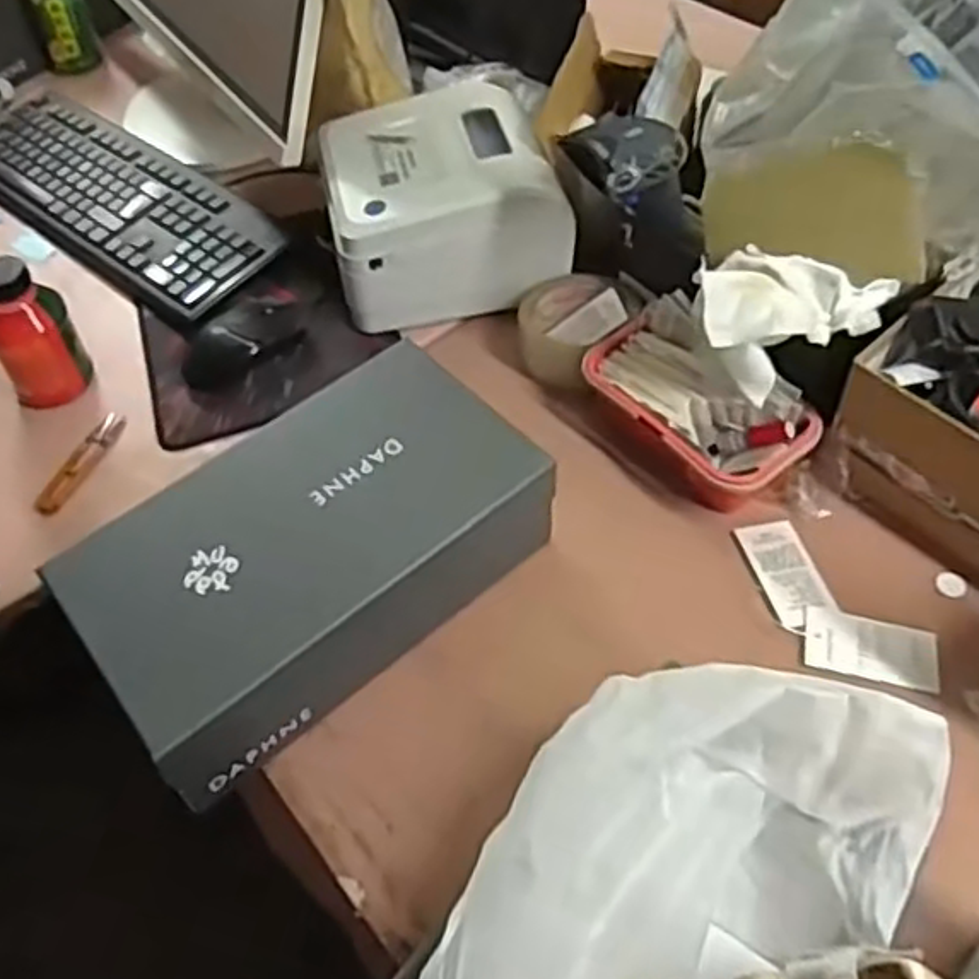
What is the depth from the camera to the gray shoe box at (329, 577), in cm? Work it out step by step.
Opposite edges: (118, 703), (529, 438)
Actual size across the view ~ 32.6 cm
Size in the image = sqrt((529 - 118)**2 + (703 - 438)**2) = 489 px
Focal length ~ 980 px
Depth = focal length * actual size / size in the image = 980 * 32.6 / 489 = 65.3 cm
